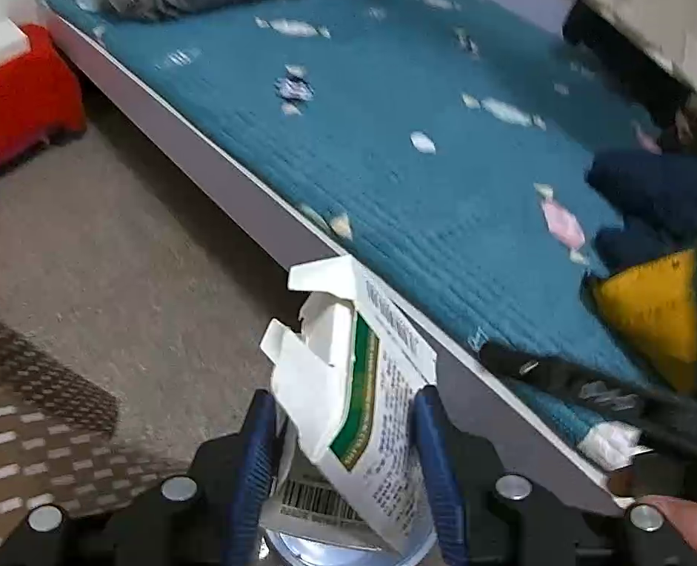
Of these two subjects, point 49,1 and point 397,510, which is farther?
point 49,1

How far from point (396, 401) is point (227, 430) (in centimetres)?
76.5

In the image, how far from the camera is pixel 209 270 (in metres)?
1.002

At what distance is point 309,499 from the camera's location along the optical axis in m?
0.119

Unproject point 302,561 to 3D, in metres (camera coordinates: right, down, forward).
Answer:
(-0.054, 0.335, 0.475)

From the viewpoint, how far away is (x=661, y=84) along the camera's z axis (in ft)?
2.927

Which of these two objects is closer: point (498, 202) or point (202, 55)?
point (498, 202)

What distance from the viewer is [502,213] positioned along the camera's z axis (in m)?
0.626

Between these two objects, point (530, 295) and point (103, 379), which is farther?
point (103, 379)

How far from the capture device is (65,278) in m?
0.927

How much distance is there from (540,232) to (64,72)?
1255 millimetres

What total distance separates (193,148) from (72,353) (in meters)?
0.507

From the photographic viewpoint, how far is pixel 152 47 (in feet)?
2.579

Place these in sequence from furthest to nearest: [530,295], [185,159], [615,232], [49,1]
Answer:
[49,1]
[185,159]
[615,232]
[530,295]

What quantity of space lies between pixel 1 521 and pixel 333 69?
865mm

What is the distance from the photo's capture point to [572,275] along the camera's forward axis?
576 millimetres

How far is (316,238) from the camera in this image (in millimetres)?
597

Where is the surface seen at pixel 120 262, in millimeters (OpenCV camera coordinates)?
(-536, -49, 977)

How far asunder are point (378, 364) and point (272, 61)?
2.711 feet

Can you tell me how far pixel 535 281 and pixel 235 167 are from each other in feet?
1.493

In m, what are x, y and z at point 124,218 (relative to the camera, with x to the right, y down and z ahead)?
(-0.569, -0.164, 1.052)

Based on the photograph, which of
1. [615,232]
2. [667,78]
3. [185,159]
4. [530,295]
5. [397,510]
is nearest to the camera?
[397,510]

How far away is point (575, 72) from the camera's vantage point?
1056mm
